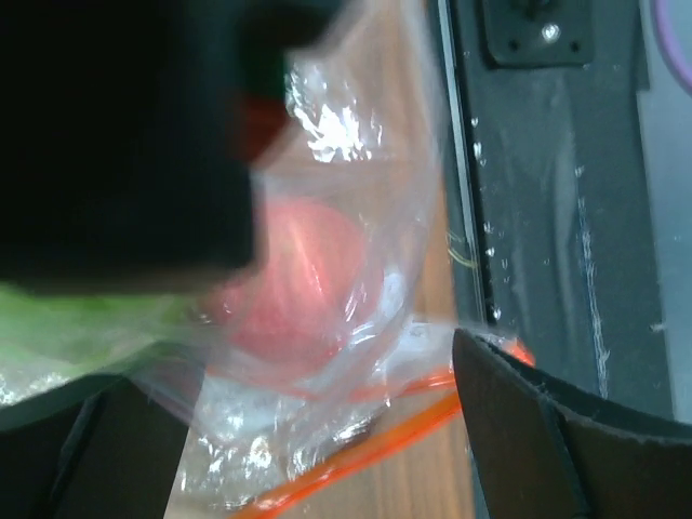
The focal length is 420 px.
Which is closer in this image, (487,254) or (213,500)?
(213,500)

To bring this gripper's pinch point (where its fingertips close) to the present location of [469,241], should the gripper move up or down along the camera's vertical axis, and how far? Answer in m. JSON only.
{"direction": "up", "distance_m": 0.036}

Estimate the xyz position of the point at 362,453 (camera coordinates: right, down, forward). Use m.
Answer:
(0.005, 0.096, 0.212)

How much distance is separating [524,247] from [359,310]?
101mm

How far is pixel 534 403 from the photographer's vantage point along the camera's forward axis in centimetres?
8.3

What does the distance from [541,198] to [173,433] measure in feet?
0.707

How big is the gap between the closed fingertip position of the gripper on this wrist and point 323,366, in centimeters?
7.3

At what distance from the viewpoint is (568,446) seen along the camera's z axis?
0.231ft

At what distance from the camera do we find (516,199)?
0.235 metres

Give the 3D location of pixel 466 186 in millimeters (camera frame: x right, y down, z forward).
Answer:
(62, -42, 232)

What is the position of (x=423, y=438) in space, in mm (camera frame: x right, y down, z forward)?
(37, 92, 220)

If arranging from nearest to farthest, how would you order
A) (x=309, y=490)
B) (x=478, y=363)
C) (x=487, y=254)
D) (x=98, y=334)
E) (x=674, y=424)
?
(x=674, y=424)
(x=478, y=363)
(x=98, y=334)
(x=309, y=490)
(x=487, y=254)

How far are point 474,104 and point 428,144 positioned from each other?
0.117ft

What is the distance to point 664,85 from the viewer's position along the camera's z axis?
25.9cm

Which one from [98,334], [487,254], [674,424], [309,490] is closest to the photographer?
[674,424]

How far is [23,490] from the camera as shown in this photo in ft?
0.209

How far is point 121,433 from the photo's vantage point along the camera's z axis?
9.0 cm

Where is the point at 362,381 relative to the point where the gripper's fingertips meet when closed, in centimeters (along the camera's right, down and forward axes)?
(1.3, 3.7, 7.1)

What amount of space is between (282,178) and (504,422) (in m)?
0.157

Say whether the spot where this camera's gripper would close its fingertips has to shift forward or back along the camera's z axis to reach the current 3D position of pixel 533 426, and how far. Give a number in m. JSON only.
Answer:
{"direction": "back", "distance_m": 0.065}

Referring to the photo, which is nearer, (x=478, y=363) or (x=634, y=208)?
(x=478, y=363)

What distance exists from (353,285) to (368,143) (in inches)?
2.98

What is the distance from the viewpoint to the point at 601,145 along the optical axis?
246 millimetres

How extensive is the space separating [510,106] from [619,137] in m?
0.072

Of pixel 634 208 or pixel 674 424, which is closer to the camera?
pixel 674 424

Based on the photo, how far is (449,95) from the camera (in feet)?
0.758

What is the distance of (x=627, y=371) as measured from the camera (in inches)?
9.66
